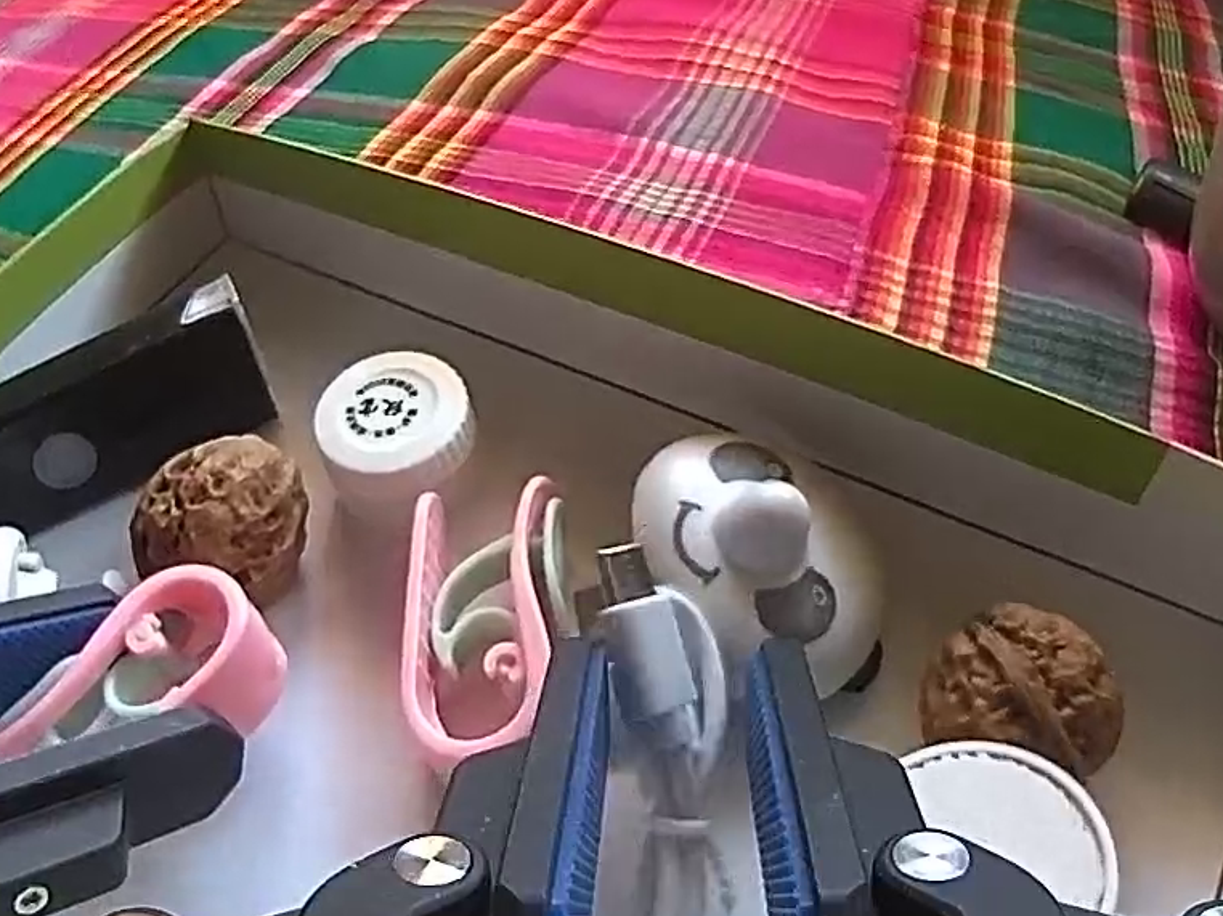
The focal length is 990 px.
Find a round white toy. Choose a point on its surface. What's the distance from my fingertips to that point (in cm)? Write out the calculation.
Where the fingertips would meet: pixel (671, 694), depth ≈ 12.9 cm
Round white toy: pixel (739, 530), depth ≈ 13.4 cm
Forward = object depth − fingertip depth = 13.4 − 12.9 = 0.5 cm
Right of the fingertips ≈ 0.9 cm
Down from the fingertips ≈ -2.2 cm
Straight-line distance = √(forward² + right² + down²) = √(0.5² + 0.9² + (-2.2)²) = 2.4 cm
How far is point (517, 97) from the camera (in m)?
0.253
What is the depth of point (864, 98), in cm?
25.8
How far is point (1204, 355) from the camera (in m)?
0.191
